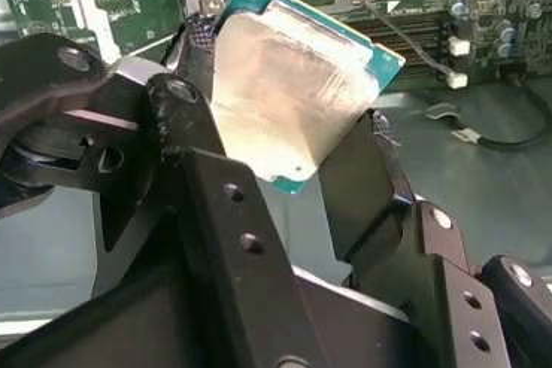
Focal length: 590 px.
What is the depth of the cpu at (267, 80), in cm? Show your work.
Real span ~ 3.9 cm
Edges: (214, 50), (347, 126)
Span in pixels = sqrt((347 - 214)**2 + (126 - 50)**2) = 153 px
Distance from the camera = focal length * real span / span in pixels = 590 * 3.9 / 153 = 15.0 cm
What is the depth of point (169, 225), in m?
0.090
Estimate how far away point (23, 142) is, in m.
0.100
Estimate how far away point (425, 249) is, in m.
0.107
